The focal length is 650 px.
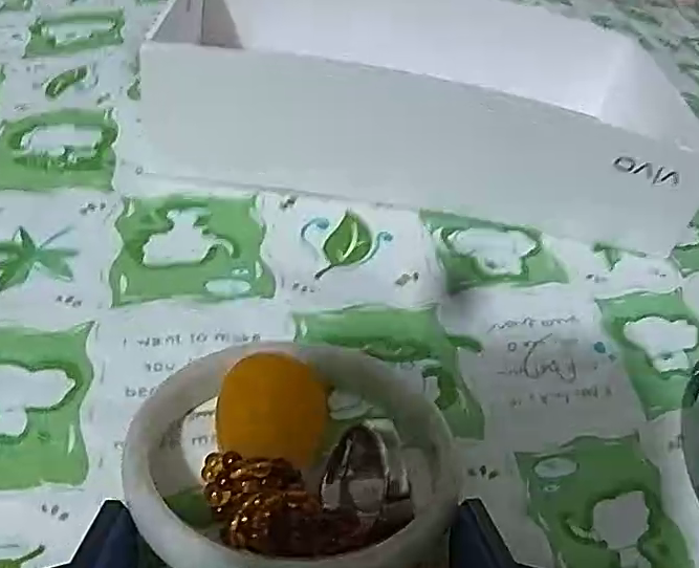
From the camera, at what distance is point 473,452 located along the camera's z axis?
0.15 m

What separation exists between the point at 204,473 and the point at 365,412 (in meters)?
0.04

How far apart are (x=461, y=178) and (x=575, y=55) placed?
109 mm

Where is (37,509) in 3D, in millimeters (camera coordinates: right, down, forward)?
(-64, 46, 115)

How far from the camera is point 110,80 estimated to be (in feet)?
0.75

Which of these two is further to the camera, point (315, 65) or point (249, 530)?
point (315, 65)

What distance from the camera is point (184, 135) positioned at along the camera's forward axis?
18.4 centimetres

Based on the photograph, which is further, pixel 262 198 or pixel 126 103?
pixel 126 103

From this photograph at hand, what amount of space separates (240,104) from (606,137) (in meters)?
0.11

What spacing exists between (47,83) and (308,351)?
164 millimetres

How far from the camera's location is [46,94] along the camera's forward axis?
0.22 metres

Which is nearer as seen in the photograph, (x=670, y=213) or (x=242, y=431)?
(x=242, y=431)

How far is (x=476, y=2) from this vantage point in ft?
0.79

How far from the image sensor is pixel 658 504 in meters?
0.14

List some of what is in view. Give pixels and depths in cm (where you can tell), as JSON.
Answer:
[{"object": "clear ring", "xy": [369, 472]}, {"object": "orange stone", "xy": [272, 411], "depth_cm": 12.1}]

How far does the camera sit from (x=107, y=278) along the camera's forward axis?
16.2 centimetres

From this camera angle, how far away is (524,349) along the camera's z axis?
0.17 meters

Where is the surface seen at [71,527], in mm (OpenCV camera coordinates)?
(-56, 48, 115)
